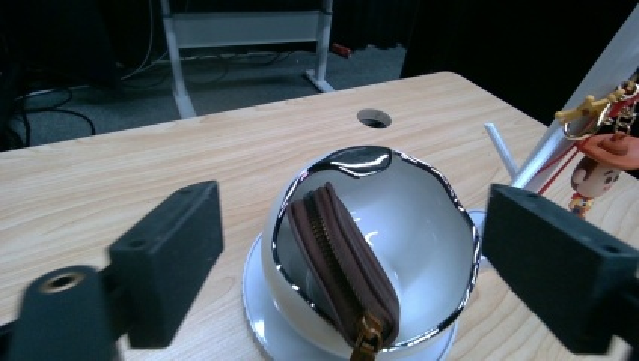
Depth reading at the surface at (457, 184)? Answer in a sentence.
The camera is 38.0 cm from the surface at (457, 184).
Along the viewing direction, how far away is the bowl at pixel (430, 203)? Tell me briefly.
23.3 cm or so.
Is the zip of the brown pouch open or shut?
Shut
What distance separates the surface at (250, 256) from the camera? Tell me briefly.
26.2 cm, roughly.
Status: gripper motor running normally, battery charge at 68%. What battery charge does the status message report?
68%
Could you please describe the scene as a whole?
A light wood-grain table holds a white bowl on a plate, with a brown zippered pouch inside the bowl. Black gripper jaws appear on either side, and a keyring with a hat-wearing figure hangs at the right. Behind the table are a grey floor, dark cables and a pale metal frame.
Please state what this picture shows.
A brown zippered pouch rests inside a white bowl with a dark, wavy rim, which sits on a plate on a wooden table between the jaws of a gripper.
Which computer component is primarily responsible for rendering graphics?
The graphics processing unit (GPU)
